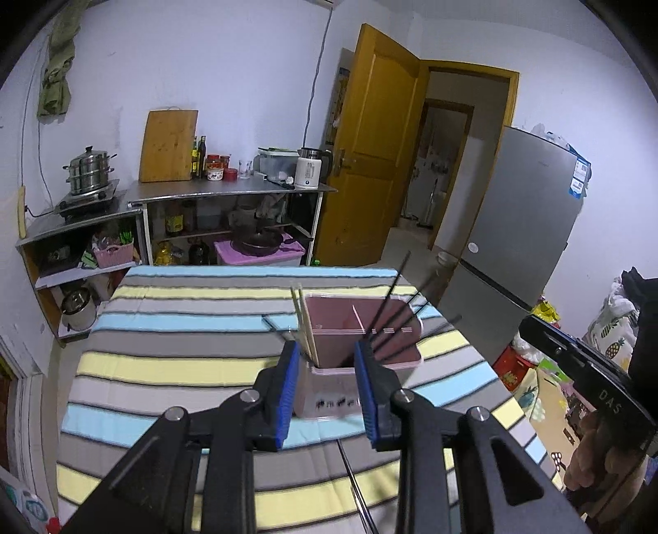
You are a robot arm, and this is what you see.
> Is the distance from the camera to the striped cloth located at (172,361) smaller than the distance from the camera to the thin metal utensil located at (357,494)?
No.
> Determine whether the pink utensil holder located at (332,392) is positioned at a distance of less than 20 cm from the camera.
No.
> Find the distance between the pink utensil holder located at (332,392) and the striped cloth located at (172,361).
~24.1 cm.
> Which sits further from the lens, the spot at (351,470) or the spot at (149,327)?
The spot at (149,327).
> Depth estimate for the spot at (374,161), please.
~167.9 cm.
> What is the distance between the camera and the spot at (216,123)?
~121.6 cm.
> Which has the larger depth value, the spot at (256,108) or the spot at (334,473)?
The spot at (256,108).
